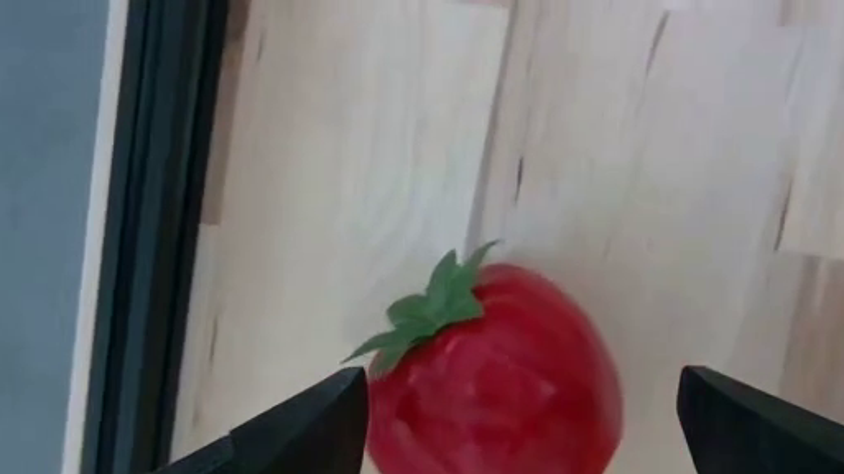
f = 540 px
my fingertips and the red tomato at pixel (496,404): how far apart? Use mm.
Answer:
Around 7 mm, I'd say.
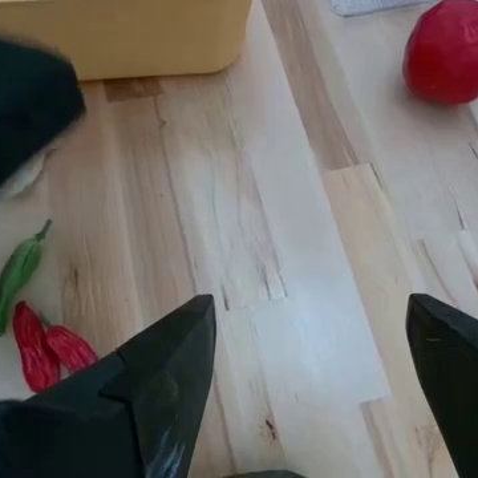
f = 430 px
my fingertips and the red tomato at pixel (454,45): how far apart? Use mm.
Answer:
Around 245 mm, I'd say.
